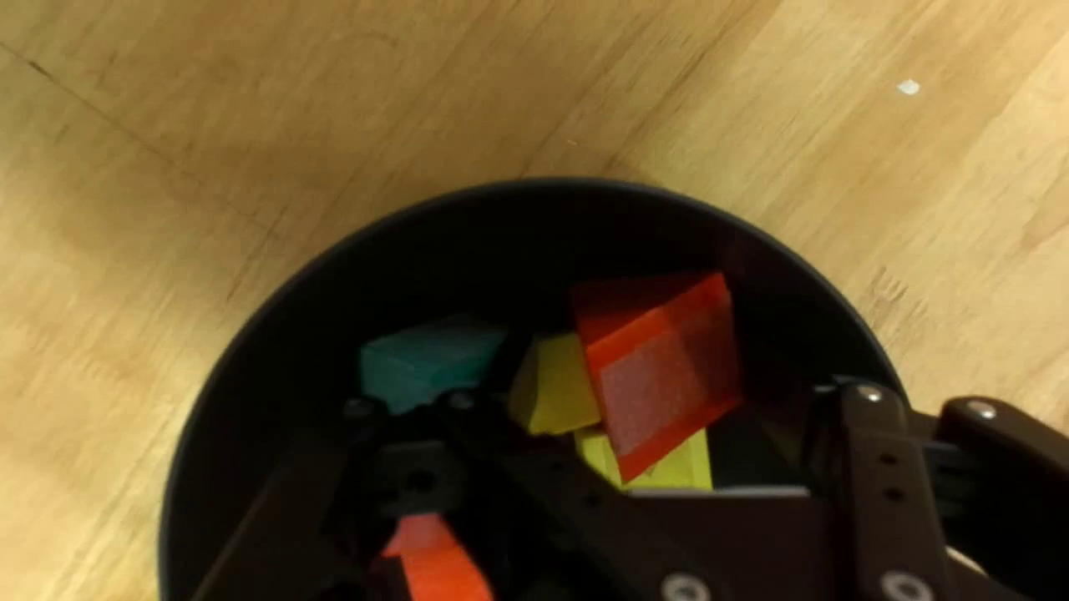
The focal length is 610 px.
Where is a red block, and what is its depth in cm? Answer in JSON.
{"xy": [655, 328], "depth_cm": 14.9}
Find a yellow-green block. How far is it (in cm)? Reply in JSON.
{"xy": [677, 472], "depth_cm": 16.7}
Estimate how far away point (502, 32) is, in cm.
18.0
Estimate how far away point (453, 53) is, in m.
0.180
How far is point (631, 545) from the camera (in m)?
0.074
